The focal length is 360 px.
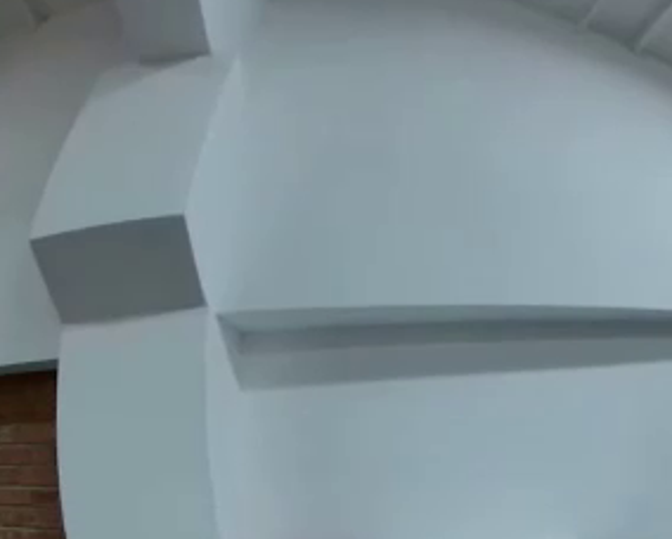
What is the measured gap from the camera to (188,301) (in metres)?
0.825

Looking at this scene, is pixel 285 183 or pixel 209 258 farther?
pixel 285 183

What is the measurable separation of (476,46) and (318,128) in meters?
0.689

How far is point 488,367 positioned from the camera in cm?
86.0

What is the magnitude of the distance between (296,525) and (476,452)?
485 millimetres

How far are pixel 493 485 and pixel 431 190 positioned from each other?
789 mm

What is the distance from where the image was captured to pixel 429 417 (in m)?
0.827

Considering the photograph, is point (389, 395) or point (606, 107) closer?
point (389, 395)

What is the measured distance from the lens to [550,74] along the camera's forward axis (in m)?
1.167

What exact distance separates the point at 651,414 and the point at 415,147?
3.568 ft

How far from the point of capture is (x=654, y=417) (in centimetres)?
72.6

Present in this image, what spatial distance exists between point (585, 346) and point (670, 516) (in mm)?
663

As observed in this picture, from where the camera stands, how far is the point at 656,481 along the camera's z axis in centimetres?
63.7

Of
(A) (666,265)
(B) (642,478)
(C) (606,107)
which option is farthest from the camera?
(C) (606,107)

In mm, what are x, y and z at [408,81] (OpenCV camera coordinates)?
(178, -587, 1121)

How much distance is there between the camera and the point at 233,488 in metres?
0.737

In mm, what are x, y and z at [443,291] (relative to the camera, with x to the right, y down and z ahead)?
(238, 45, 808)

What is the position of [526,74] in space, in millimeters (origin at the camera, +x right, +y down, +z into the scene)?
(590, -742, 1157)

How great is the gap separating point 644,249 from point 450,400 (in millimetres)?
765

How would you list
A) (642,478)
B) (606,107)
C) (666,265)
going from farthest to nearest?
(606,107) > (666,265) > (642,478)

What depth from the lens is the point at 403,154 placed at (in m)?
0.988

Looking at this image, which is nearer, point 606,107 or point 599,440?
point 599,440

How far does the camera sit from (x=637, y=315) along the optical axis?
79.9 cm
